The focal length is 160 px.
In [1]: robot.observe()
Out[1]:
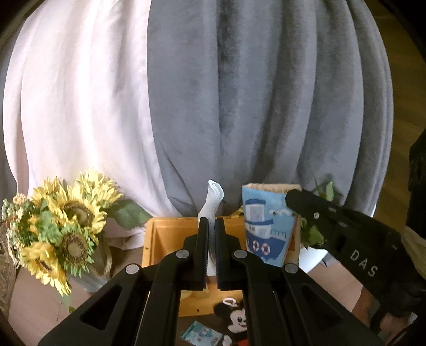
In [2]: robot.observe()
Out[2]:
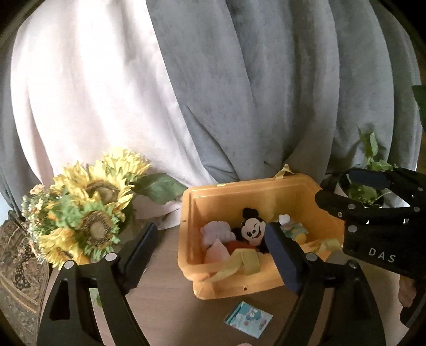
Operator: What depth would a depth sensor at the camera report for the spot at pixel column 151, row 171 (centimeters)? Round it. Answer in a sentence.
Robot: It's about 34 centimeters away.
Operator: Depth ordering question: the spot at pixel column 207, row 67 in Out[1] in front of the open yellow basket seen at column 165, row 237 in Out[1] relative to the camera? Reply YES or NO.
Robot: YES
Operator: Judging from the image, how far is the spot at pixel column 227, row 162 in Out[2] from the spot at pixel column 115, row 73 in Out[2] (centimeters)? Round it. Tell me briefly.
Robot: Approximately 32 centimeters.
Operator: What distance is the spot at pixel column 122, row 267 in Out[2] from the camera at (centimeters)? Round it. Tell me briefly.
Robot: Depth: 7 centimeters.
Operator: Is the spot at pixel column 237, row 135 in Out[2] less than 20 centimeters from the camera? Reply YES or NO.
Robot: NO
